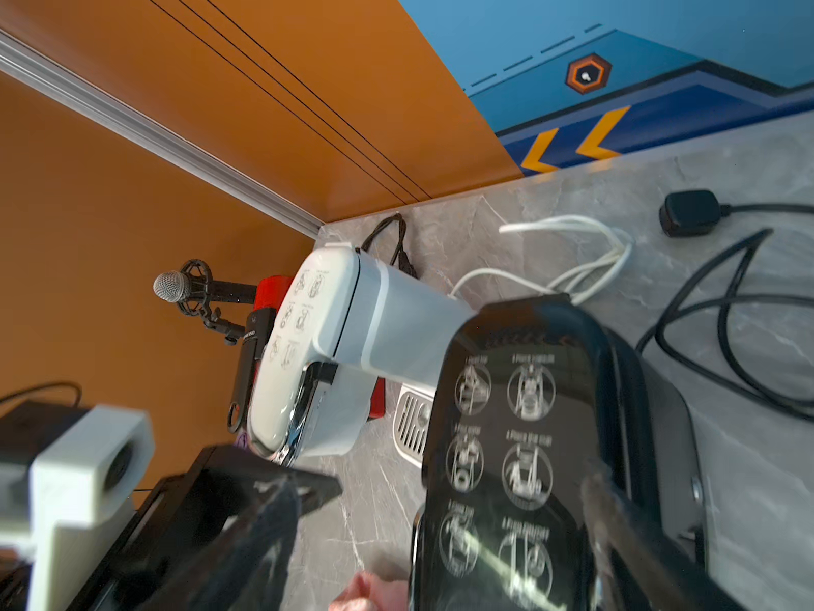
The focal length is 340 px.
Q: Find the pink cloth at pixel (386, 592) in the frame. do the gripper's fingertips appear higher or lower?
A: In the frame, the gripper's fingertips appear higher than the pink cloth at pixel (386, 592).
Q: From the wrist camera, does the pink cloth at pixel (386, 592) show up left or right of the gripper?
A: My answer: left.
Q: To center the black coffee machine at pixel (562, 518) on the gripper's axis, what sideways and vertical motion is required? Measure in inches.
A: The alignment correction needed for the black coffee machine at pixel (562, 518) in the end effector's frame is 1.8 inches right and 1.7 inches down.
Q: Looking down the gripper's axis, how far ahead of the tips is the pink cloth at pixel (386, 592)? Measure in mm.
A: The pink cloth at pixel (386, 592) is 157 millimeters ahead.
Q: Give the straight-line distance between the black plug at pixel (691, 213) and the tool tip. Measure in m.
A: The gap is 0.365 meters.
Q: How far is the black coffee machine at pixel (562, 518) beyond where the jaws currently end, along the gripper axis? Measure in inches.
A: Around 0.9 inches forward.
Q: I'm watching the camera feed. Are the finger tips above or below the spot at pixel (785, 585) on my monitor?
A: In the image, the finger tips are above the spot at pixel (785, 585).
